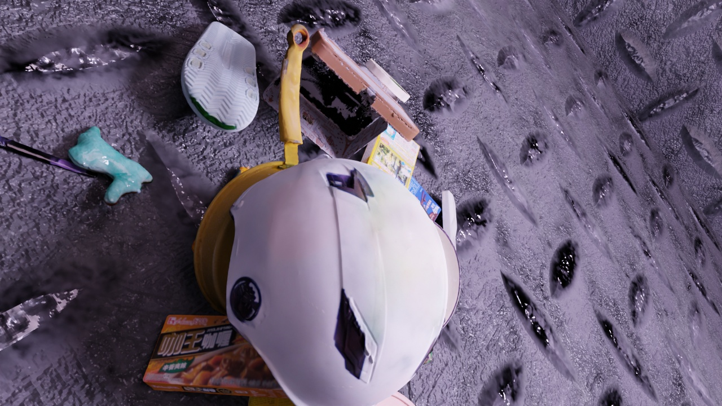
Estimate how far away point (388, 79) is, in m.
0.798
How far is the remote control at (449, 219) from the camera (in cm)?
95.5
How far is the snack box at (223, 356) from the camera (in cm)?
52.5
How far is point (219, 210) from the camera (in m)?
0.572
